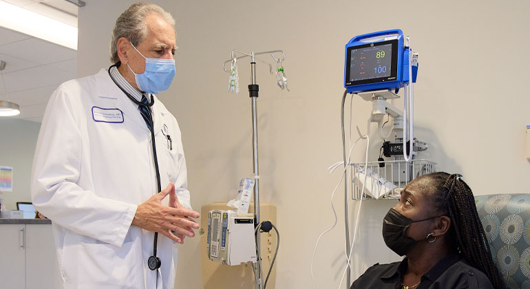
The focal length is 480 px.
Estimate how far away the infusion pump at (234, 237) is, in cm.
238.3
